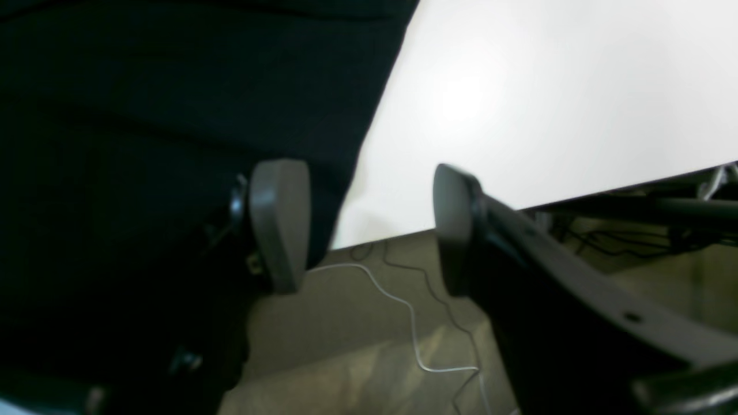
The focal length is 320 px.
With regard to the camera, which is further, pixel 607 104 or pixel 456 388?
pixel 456 388

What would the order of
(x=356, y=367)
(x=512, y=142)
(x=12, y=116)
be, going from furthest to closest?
(x=356, y=367), (x=512, y=142), (x=12, y=116)

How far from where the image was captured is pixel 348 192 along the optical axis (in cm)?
14.9

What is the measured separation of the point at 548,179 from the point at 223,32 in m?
0.18

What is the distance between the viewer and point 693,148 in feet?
0.68

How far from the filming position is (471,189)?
8.1 cm

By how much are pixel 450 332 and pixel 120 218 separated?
1.06 meters

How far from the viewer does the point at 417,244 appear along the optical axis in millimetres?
970

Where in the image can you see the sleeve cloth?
(145, 86)

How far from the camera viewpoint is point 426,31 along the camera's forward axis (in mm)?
153

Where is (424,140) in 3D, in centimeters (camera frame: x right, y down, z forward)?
(2.7, -3.4, 15.7)

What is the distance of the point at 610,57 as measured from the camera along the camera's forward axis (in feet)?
0.60

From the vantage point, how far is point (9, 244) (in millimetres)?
115

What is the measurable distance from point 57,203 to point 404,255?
2.905 ft

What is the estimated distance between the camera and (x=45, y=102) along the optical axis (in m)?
0.11

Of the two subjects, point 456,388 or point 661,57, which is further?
point 456,388

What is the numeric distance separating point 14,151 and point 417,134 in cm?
16.0

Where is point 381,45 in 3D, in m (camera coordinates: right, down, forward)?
(0.006, -0.074, 0.143)
